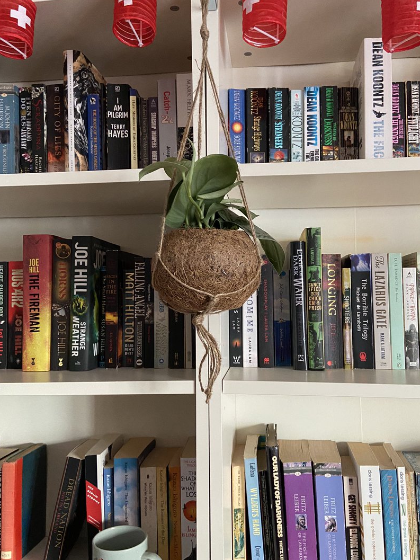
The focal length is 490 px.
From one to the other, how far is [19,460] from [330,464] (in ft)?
2.03

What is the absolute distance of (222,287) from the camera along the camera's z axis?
58 cm

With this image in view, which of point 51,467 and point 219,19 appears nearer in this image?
point 219,19

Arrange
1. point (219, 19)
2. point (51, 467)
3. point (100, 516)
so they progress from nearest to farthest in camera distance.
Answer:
point (219, 19)
point (100, 516)
point (51, 467)

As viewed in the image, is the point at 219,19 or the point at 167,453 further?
the point at 167,453

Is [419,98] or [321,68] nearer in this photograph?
[419,98]

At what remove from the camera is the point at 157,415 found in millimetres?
1101

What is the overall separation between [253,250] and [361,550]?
2.13ft

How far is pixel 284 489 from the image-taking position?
0.90m

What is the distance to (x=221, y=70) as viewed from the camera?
2.74 ft

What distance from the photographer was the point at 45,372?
92 cm

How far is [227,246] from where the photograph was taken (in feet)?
1.90

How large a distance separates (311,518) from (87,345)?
0.52 m

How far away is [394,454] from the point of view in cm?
96

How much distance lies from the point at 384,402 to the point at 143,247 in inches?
24.9

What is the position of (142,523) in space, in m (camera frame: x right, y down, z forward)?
(-0.13, 0.47, 0.95)

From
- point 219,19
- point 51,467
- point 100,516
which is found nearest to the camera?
point 219,19

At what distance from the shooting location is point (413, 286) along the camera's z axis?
3.03 ft

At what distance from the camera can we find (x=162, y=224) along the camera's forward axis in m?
0.60

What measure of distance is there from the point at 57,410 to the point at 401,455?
0.75 metres

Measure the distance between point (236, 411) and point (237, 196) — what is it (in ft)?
1.54

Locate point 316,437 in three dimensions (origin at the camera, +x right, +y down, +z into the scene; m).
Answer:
(0.23, 0.34, 1.06)

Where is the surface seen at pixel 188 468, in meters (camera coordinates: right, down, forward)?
(-0.04, 0.36, 0.95)
